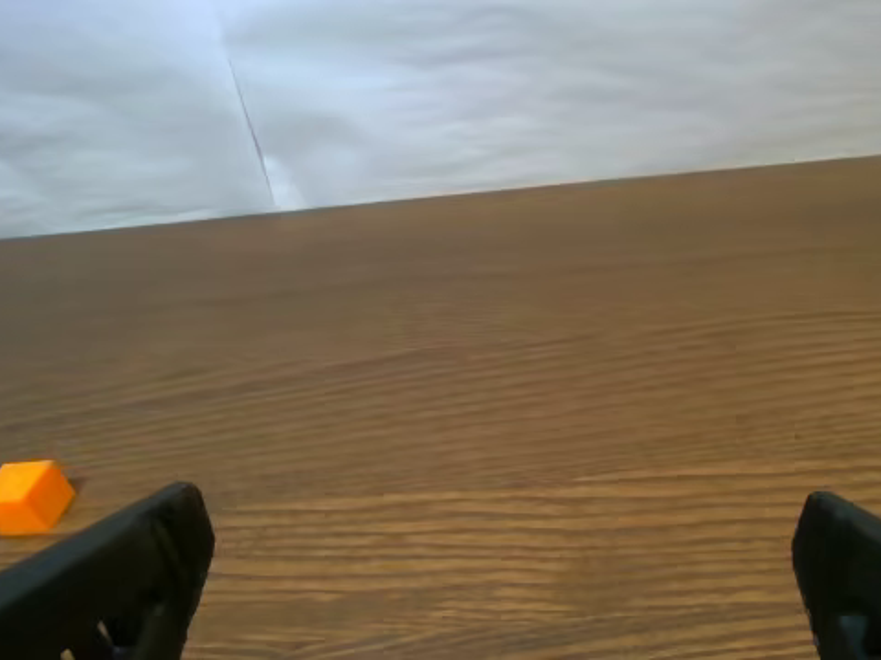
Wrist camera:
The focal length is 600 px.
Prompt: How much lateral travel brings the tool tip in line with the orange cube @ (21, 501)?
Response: Left by 0.240m

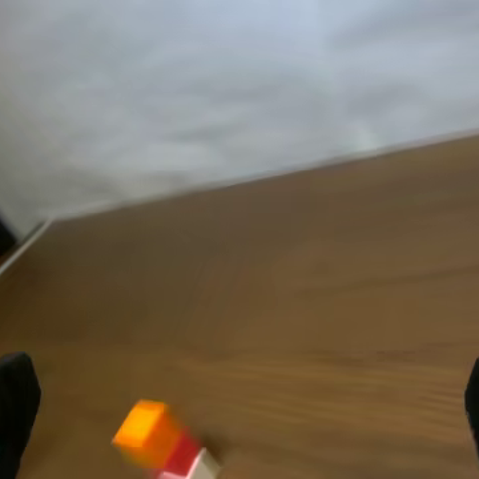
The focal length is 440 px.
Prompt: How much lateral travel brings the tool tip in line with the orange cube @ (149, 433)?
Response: Left by 0.065m

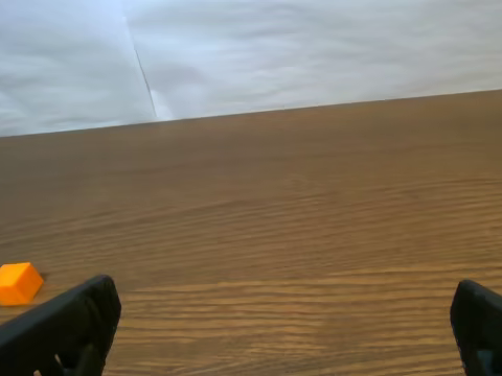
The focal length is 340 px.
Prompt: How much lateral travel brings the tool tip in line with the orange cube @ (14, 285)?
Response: Left by 0.238m

